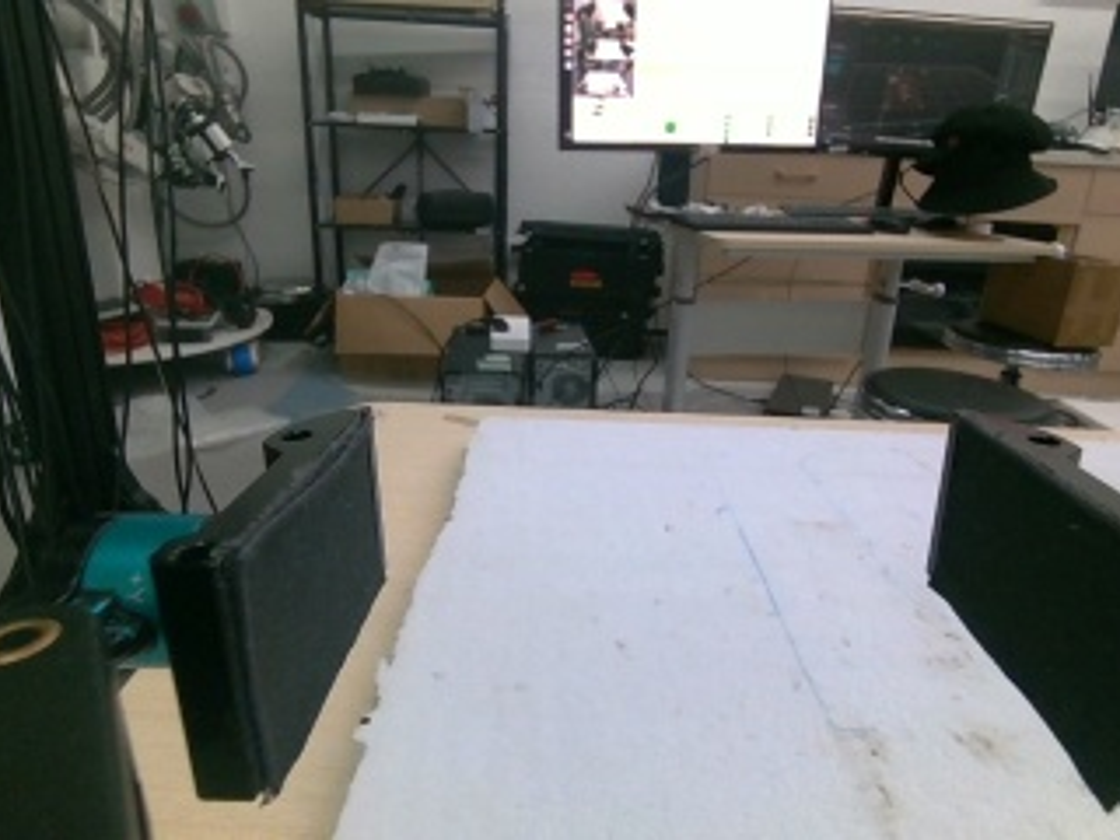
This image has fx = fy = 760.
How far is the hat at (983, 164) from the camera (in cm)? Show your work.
Actual size ≈ 21.2 cm
Endpoints: (980, 107), (987, 212)
Size in pixels = √((987 − 980)² + (212 − 107)²) = 105 px
Distance from the camera = focal length × actual size / size in pixels = 760 × 21.2 / 105 = 153.4 cm
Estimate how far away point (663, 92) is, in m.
1.674
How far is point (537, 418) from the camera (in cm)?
47.6
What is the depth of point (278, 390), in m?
2.451
